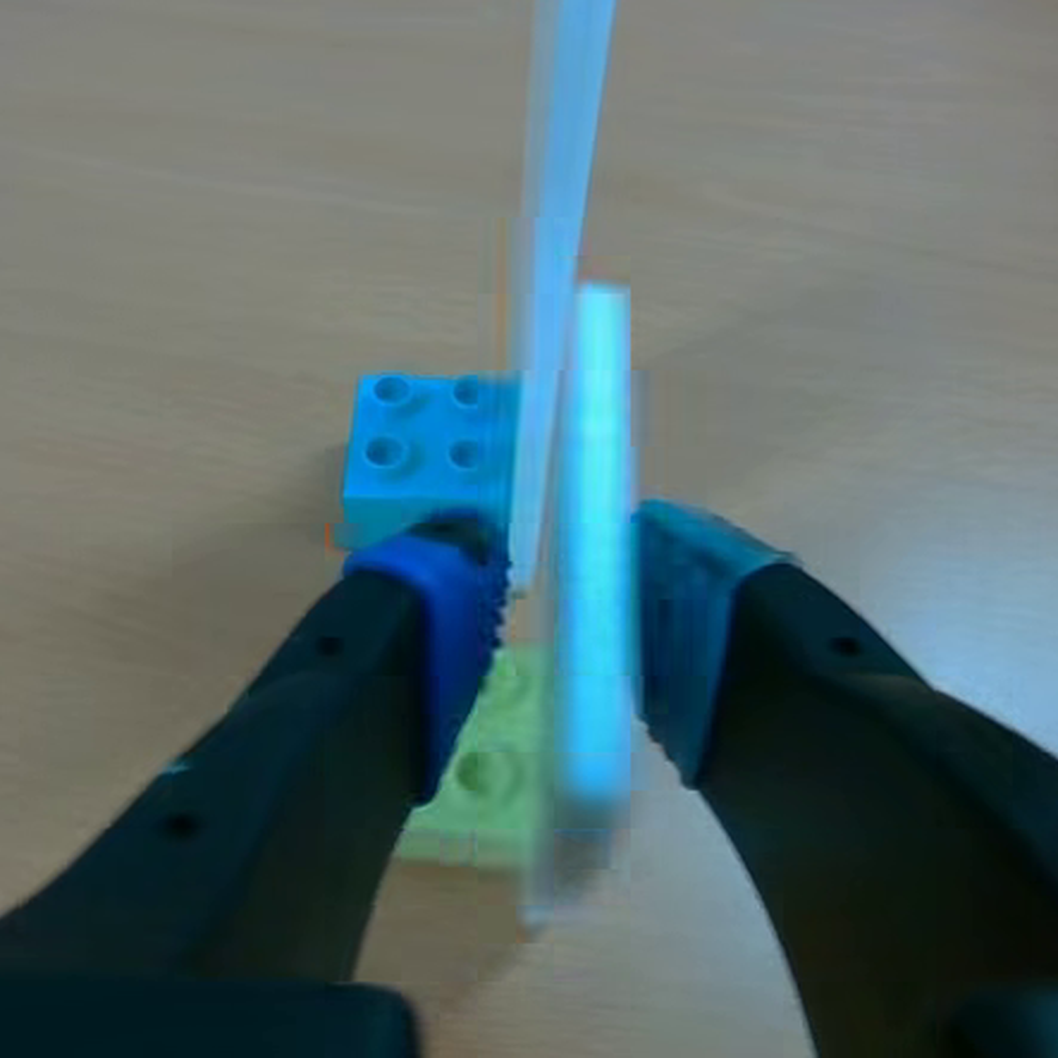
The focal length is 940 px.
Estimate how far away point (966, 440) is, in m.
0.21
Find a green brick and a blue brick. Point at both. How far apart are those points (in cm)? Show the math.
Green brick: at (481, 820), depth ≈ 15.3 cm
Blue brick: at (433, 438), depth ≈ 16.6 cm
Offset across the image ≈ 6.4 cm
Depth offset = 16.6 − 15.3 = 1.3 cm
Distance = √(offset across the image² + depth offset²) = √(6.4² + 1.3²) = 6.5 cm
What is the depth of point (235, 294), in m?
0.23
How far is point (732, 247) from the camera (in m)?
0.25
